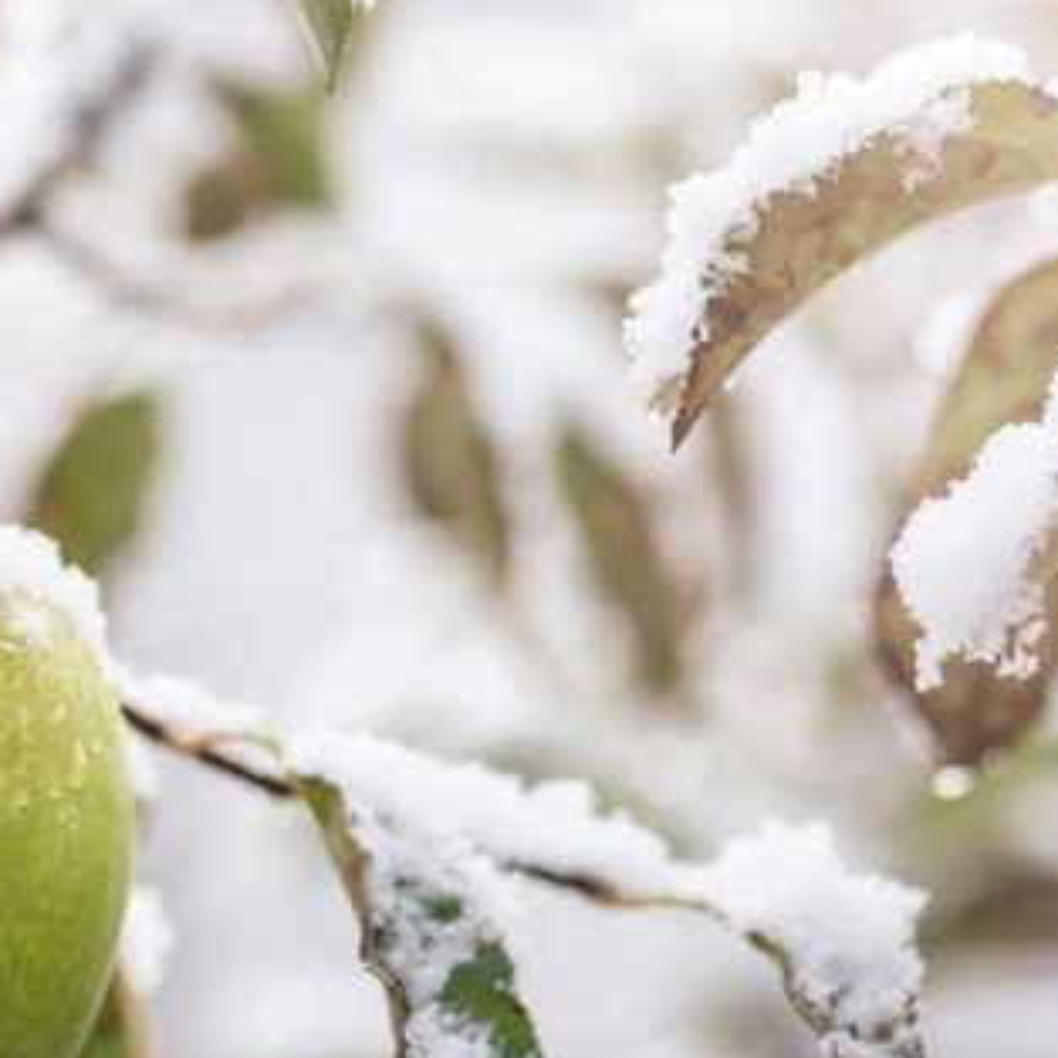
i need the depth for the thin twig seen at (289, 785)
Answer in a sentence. The camera is separated from the thin twig seen at (289, 785) by 46.5 centimetres.
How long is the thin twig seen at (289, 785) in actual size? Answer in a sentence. Based on the photo, the length of the thin twig seen at (289, 785) is estimated at 6.8 centimetres.
